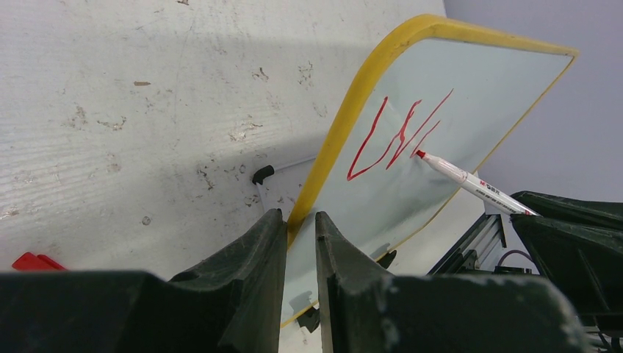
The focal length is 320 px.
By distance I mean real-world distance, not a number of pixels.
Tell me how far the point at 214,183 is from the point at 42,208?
12.4 centimetres

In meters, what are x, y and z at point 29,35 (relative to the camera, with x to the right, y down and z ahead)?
(-0.185, -0.096, 0.208)

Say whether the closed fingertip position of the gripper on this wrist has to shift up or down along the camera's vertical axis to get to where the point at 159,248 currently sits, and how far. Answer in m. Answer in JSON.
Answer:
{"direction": "down", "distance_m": 0.037}

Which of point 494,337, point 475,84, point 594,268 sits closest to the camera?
point 494,337

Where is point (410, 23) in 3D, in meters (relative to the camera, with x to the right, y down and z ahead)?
(0.034, -0.053, 0.106)

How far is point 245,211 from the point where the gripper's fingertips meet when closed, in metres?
0.171

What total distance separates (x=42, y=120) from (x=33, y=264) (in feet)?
0.304

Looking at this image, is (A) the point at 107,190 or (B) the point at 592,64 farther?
(B) the point at 592,64

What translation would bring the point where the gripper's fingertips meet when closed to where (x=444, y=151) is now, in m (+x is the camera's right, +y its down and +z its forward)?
(0.103, -0.038, 0.079)

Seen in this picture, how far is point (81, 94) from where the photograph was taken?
22.5 centimetres

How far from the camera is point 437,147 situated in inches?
8.34

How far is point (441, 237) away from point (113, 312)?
638mm

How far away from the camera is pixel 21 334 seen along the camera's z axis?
3.0cm

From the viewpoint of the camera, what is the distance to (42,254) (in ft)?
0.661

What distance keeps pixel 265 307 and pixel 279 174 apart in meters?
0.260

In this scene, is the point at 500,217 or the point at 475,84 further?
the point at 500,217

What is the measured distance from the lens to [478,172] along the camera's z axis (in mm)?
843

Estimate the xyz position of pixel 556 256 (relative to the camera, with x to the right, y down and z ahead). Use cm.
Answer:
(15.7, 4.8, 20.0)

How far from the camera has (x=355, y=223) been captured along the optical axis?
8.15 inches

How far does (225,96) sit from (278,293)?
0.238 meters

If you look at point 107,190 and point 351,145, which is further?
point 107,190

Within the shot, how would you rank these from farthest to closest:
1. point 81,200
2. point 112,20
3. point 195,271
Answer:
point 112,20 → point 81,200 → point 195,271

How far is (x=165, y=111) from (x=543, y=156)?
817mm

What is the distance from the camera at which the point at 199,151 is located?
0.283 m

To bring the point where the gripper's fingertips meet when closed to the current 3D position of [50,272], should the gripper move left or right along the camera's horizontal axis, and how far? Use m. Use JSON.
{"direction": "left", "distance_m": 0.023}

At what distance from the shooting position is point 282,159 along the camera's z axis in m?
0.348

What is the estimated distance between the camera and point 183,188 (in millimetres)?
270
